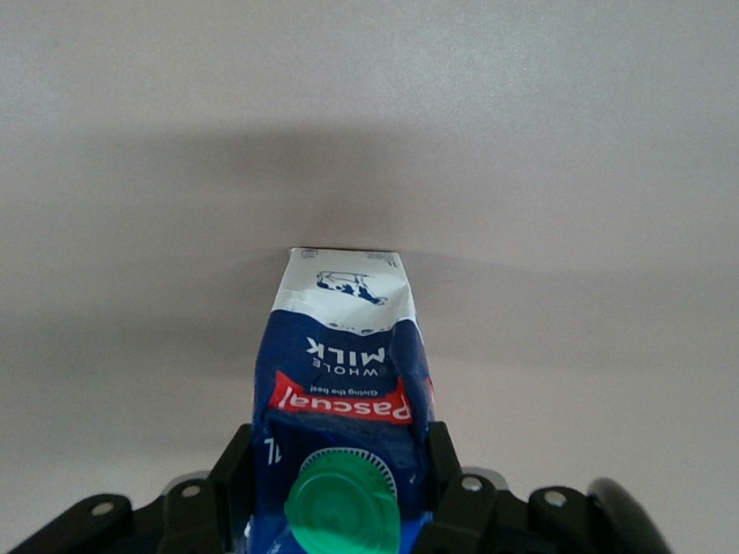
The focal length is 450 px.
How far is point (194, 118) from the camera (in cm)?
28.0
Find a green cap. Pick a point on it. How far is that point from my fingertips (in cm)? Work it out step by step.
Where the fingertips would meet: at (342, 441), depth ≈ 16.4 cm
Green cap: at (343, 503), depth ≈ 13.2 cm
Ahead = object depth - fingertip depth = 13.2 - 16.4 = -3.2 cm
Right of the fingertips ≈ 0.2 cm
Down from the fingertips ≈ 0.7 cm
Total distance = √(ahead² + right² + down²) = √((-3.2)² + 0.2² + 0.7²) = 3.3 cm
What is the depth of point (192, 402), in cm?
35.5
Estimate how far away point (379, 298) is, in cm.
24.3
